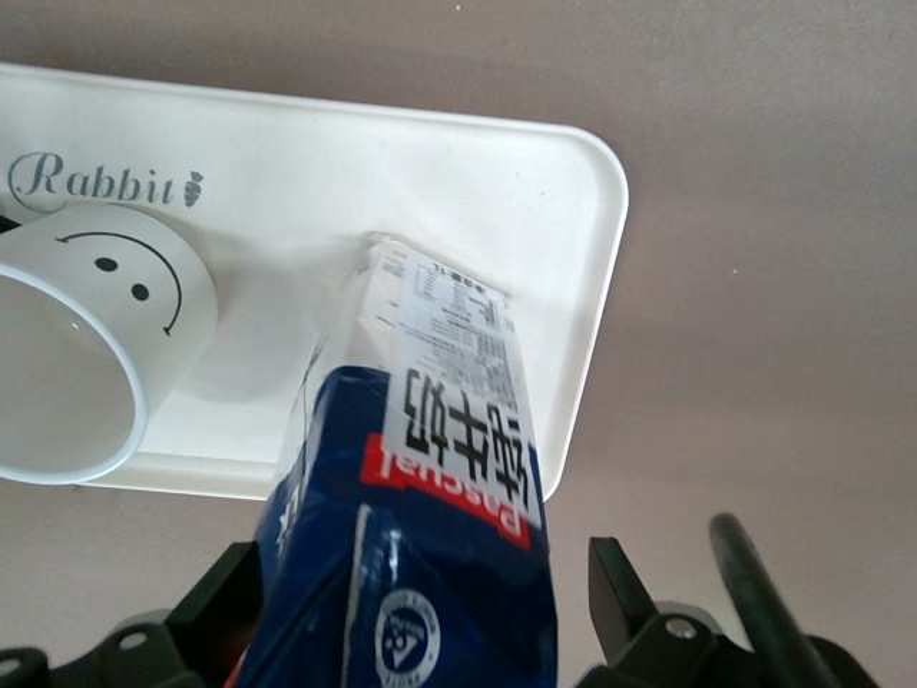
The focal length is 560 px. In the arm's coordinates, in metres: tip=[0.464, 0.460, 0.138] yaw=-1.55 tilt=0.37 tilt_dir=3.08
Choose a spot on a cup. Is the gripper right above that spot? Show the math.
Cup: pixel (106, 294)
Going straight down, the gripper lands at: (445, 336)
Error right in the picture ≈ -0.116 m
Error up in the picture ≈ 0.055 m
Picture right, in the arm's axes = (cos(yaw), sin(yaw)) = (cos(-1.55), sin(-1.55)) = (0.021, -1.000)
Picture up, in the arm's axes = (-sin(yaw), cos(yaw)) = (1.000, 0.021)
Move = error right × picture right + error up × picture up = -0.116 × (0.021, -1.000) + 0.055 × (1.000, 0.021) = (0.053, 0.117) m
Target = tip + move = (0.464, 0.460) + (0.053, 0.117) = (0.517, 0.577) m
Distance to move = √(0.053² + 0.117²) = 0.128 m
Lined up (within 0.02 m)? 0.128 ≥ 0.02, so no
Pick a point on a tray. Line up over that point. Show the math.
Tray: pixel (278, 185)
Going straight down, the gripper lands at: (445, 336)
Error right in the picture ≈ -0.073 m
Error up in the picture ≈ 0.078 m
Picture right, in the arm's axes = (cos(yaw), sin(yaw)) = (cos(-1.55), sin(-1.55)) = (0.021, -1.000)
Picture up, in the arm's axes = (-sin(yaw), cos(yaw)) = (1.000, 0.021)
Move = error right × picture right + error up × picture up = -0.073 × (0.021, -1.000) + 0.078 × (1.000, 0.021) = (0.076, 0.075) m
Target = tip + move = (0.464, 0.460) + (0.076, 0.075) = (0.540, 0.535) m
Distance to move = √(0.076² + 0.075²) = 0.107 m
Lined up to begin with (within 0.02 m)? 0.107 ≥ 0.02, so no
